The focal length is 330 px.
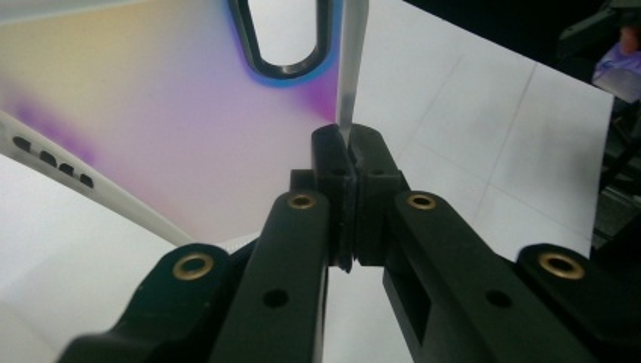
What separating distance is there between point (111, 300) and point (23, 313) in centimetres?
5.3

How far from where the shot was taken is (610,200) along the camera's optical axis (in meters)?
1.287

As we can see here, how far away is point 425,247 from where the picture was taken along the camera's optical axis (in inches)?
2.57

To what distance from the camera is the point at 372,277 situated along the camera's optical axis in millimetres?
270

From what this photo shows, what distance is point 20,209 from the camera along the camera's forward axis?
25.8cm

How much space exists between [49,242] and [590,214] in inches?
19.53

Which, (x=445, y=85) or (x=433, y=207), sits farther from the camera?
(x=445, y=85)

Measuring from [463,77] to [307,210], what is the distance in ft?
1.369

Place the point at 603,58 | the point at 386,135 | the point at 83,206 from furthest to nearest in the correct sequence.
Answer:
the point at 603,58
the point at 386,135
the point at 83,206

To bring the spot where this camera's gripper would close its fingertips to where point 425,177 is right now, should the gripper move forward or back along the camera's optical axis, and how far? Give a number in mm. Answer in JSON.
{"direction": "forward", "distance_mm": 223}

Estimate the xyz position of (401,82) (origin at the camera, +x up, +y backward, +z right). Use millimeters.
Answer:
(122, -401, 99)

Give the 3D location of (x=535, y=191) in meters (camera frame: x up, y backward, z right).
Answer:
(-0.010, -0.343, 0.226)

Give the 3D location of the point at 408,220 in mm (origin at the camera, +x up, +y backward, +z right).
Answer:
(-9, -74, 20)

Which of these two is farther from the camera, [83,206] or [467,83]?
[467,83]

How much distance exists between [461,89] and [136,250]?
394mm

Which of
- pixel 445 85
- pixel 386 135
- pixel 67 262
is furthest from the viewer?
pixel 445 85

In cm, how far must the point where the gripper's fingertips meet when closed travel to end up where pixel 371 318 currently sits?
18.6

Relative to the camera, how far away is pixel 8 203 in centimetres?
26.0

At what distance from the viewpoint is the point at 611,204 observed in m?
1.268

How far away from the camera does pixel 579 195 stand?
13.72 inches

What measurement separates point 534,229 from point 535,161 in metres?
0.090

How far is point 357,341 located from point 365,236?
0.607 ft

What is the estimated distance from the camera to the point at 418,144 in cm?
35.3

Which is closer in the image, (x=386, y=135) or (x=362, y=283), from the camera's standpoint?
(x=362, y=283)

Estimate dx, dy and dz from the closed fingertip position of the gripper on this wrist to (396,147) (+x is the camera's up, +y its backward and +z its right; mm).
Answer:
(32, -238, 75)

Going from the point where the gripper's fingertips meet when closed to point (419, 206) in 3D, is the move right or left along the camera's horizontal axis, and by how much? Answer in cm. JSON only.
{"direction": "right", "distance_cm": 1.9}

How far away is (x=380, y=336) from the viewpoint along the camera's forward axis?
24.8 centimetres
